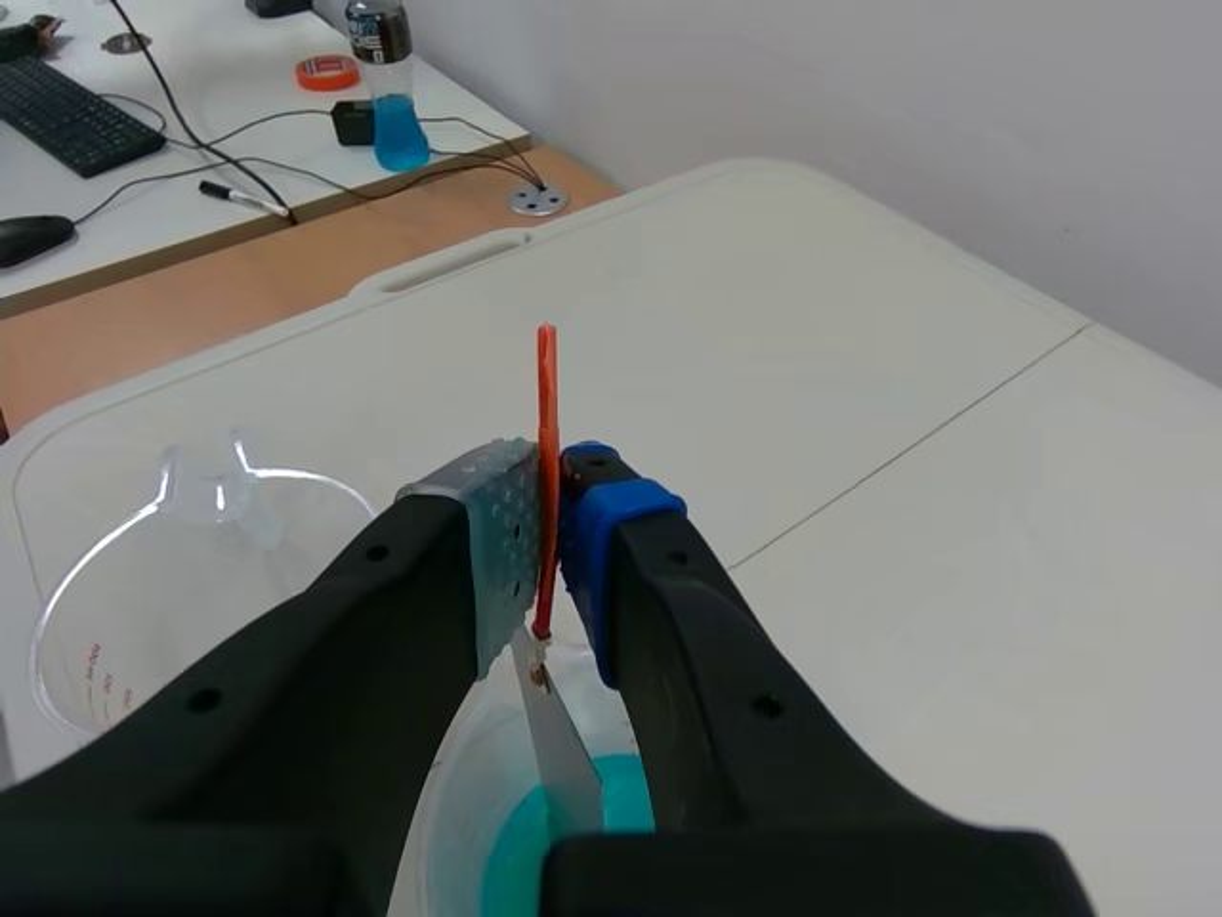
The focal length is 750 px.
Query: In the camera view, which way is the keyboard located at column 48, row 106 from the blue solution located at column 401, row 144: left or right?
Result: left
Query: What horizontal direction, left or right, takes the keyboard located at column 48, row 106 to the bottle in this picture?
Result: right
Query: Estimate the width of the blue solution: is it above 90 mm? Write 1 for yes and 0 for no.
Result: 0
